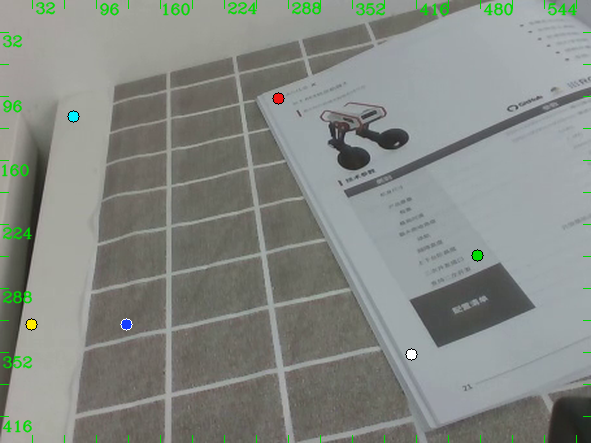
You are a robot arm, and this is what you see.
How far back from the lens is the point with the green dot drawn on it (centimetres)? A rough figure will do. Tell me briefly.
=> Estimated at 36 centimeters.
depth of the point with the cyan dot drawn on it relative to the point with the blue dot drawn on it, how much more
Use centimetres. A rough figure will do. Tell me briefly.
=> Around 18 centimeters deeper.
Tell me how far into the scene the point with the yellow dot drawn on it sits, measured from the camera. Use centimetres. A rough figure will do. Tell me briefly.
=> Roughly 40 centimeters from the viewpoint.
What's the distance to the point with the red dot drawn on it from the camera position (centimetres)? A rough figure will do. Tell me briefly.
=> Roughly 53 centimeters from the viewpoint.
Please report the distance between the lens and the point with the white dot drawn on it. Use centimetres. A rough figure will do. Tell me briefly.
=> Roughly 33 centimeters from the viewpoint.
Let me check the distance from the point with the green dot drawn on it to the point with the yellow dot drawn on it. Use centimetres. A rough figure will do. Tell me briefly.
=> About 23 centimeters apart.
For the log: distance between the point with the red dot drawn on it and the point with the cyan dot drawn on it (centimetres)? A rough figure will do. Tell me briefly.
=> Close to 15 centimeters.
